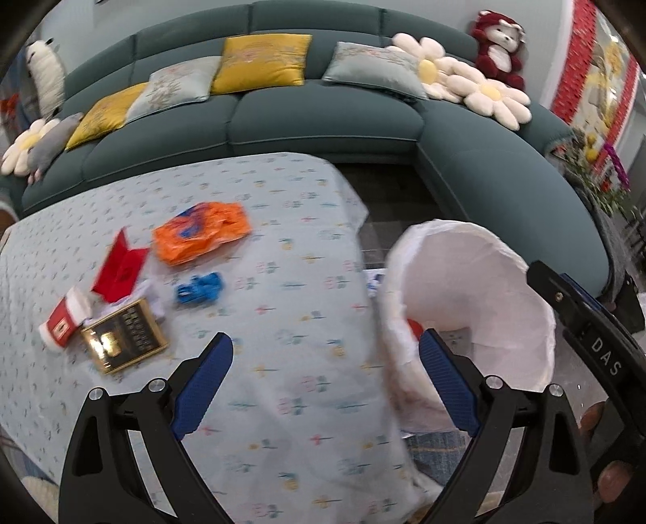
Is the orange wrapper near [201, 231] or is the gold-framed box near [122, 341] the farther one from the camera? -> orange wrapper
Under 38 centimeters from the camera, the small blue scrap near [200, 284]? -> Yes.
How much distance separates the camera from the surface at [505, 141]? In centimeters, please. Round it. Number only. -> 70
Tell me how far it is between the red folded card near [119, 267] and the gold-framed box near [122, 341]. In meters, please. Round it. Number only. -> 0.13
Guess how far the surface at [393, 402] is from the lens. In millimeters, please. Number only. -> 196
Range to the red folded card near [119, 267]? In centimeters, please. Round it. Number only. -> 26
